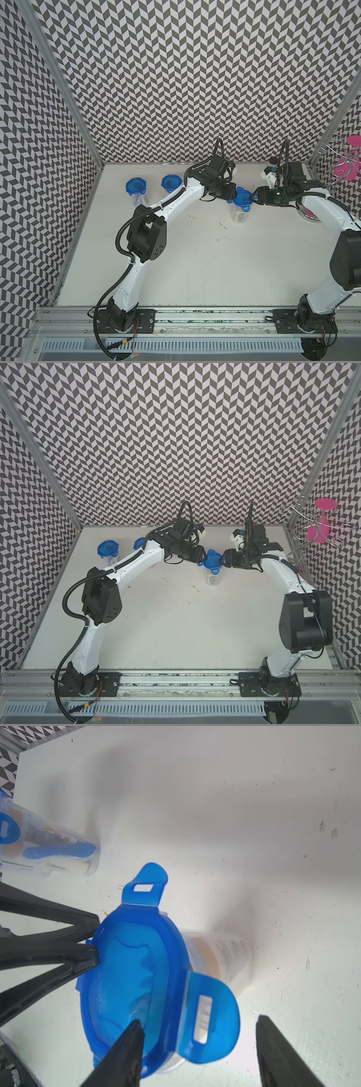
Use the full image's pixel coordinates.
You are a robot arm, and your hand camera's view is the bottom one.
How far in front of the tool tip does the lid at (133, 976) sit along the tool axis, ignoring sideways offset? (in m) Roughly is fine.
approx. 0.03 m
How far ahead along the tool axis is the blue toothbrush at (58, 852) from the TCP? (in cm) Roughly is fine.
approx. 25 cm
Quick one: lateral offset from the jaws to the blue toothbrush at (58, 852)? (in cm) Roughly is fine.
left: 20 cm
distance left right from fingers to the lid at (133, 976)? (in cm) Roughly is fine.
left: 3 cm
